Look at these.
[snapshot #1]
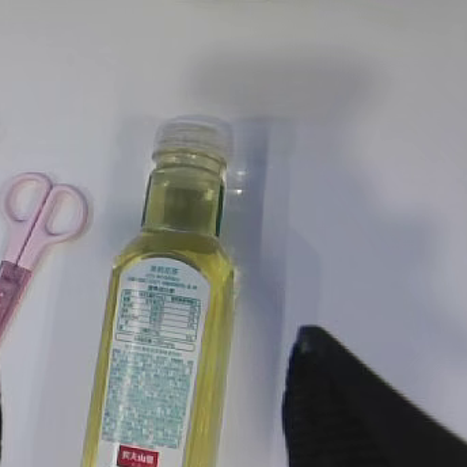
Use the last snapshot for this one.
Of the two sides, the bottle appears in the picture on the left.
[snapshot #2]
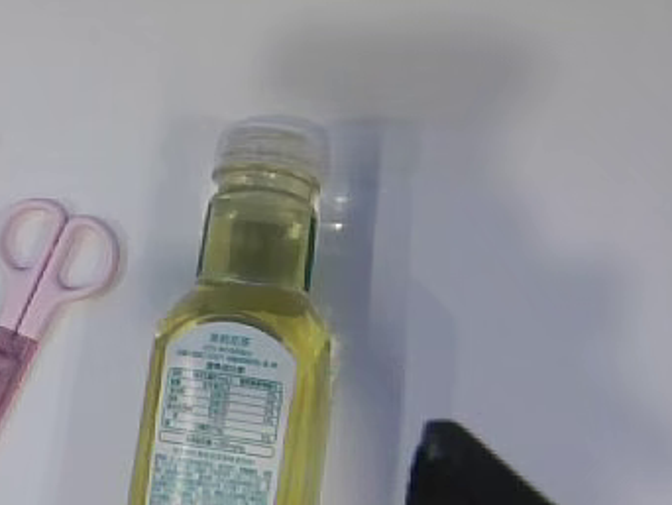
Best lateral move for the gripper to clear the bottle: left.
